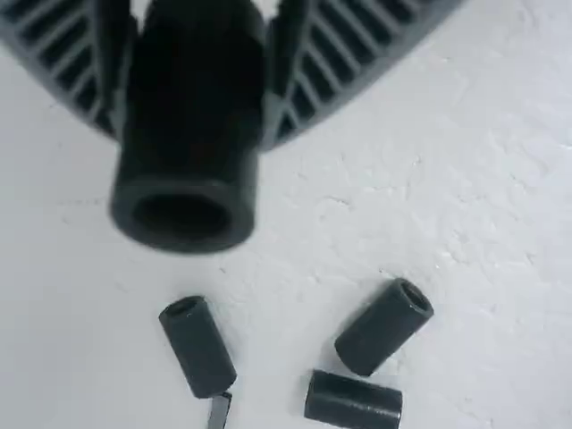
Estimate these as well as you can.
3D distance between the point at column 162, row 357 and the point at column 454, row 412	17cm
the point at column 454, row 412 z-depth	22cm
the point at column 423, row 399 camera depth	22cm
the point at column 162, row 357 depth estimate	24cm
distance between the point at column 142, row 351 and the point at column 423, row 399	16cm
the point at column 150, row 334 to the point at column 390, row 374 dist	14cm
the point at column 142, row 351 distance from lens	24cm
